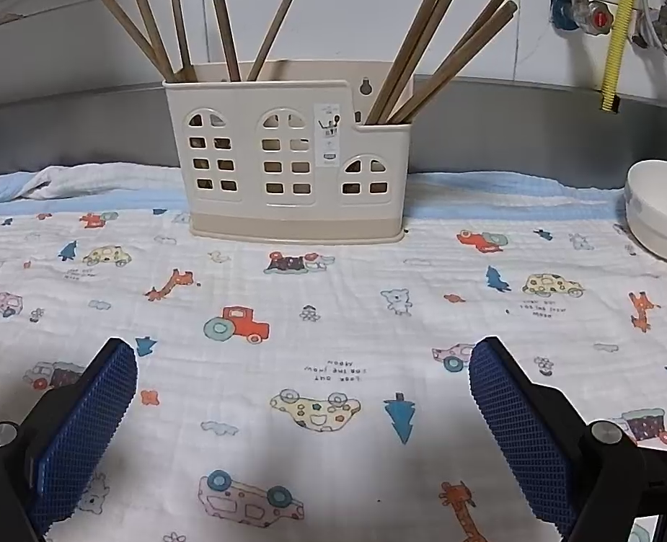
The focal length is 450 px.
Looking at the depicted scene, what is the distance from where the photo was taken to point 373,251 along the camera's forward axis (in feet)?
1.211

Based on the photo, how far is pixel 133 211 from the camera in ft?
1.373

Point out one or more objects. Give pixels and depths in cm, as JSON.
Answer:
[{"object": "cream plastic utensil holder", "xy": [294, 158], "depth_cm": 33.1}, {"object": "cloth", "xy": [373, 309], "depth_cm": 31.4}]

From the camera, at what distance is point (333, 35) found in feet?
1.313

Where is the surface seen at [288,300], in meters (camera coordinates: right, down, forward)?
(-0.033, 0.021, 0.323)

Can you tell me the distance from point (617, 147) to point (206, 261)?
478 mm

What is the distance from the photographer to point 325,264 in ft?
1.161

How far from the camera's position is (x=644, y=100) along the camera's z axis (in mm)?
409

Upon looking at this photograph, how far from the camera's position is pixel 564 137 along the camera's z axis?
43.9cm

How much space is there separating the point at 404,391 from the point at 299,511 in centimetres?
9.5

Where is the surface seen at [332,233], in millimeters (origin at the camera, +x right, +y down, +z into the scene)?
(-1, -32, 372)

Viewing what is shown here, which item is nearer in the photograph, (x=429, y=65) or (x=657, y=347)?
(x=657, y=347)

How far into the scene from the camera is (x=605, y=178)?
1.529ft

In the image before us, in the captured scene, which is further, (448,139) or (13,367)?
(448,139)

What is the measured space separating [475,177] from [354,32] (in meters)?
0.200

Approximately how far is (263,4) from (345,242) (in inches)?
9.88

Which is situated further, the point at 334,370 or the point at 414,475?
the point at 334,370

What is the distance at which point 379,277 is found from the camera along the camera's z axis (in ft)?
1.125
